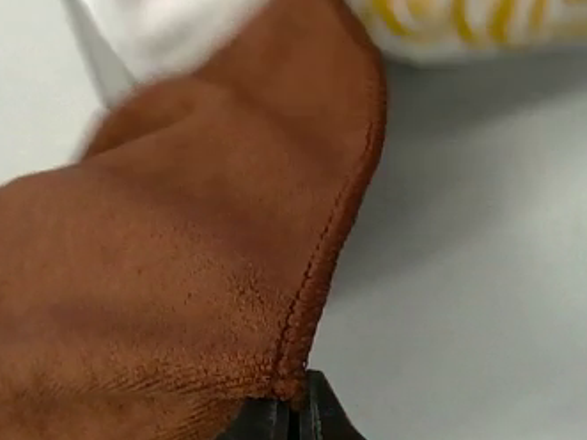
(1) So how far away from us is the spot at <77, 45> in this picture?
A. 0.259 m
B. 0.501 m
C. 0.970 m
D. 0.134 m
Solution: B.
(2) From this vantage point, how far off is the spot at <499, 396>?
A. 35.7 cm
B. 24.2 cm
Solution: A.
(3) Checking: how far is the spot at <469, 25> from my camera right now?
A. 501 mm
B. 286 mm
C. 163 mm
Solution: B.
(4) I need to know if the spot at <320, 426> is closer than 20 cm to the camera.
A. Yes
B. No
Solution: A.
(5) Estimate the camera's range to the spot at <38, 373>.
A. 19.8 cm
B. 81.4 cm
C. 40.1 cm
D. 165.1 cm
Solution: A.
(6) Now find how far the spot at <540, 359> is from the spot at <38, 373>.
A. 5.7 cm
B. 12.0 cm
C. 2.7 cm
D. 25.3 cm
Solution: D.
